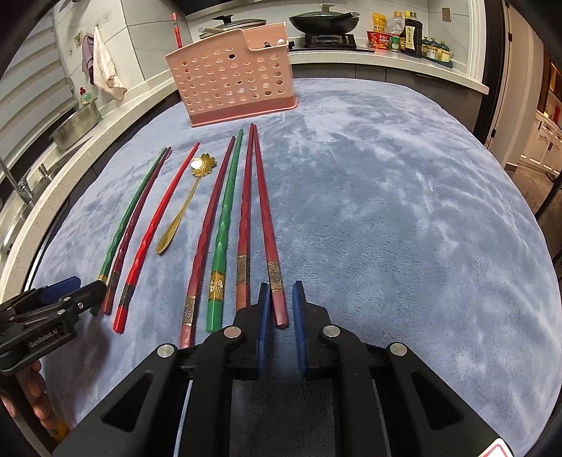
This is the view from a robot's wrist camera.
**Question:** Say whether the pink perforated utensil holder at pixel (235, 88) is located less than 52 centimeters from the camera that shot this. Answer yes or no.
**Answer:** yes

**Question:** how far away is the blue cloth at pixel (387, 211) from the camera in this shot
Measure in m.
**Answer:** Around 0.143 meters.

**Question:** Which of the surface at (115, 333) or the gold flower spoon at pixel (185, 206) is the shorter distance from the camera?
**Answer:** Going with the surface at (115, 333).

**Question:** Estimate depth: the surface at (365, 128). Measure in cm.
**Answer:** I'd estimate 21.3 centimeters.

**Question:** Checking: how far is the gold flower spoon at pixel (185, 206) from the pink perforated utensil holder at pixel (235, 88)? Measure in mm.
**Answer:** Just about 203 millimeters.

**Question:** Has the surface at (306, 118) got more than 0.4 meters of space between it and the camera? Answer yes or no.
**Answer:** no

